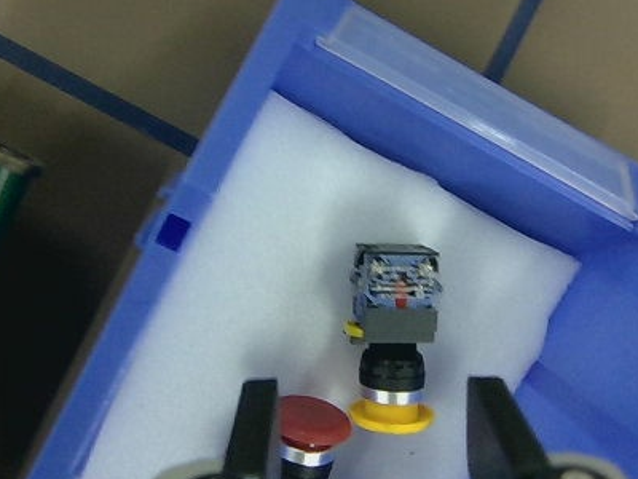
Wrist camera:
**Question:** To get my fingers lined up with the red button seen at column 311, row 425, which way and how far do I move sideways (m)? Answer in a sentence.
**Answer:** The horizontal offset in the image from the tool tip to the red button seen at column 311, row 425 is 0.015 m to the left.

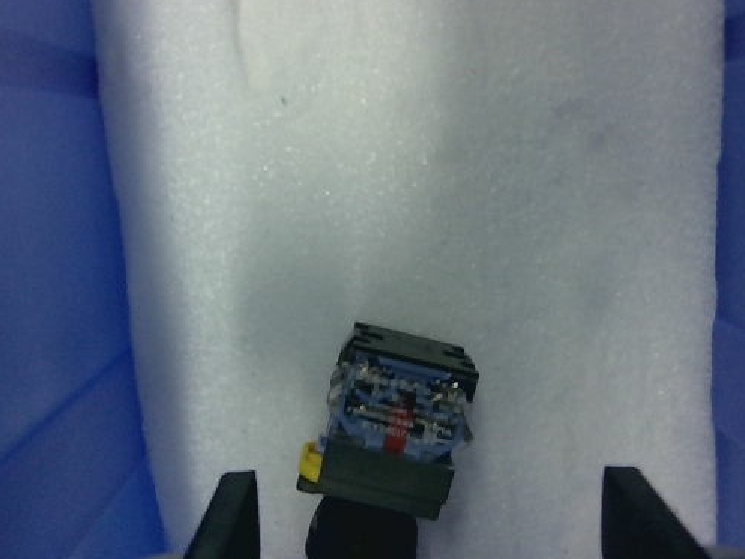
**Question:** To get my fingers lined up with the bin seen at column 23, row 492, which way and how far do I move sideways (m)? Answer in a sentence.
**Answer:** The horizontal offset in the image from the tool tip to the bin seen at column 23, row 492 is 0.084 m to the left.

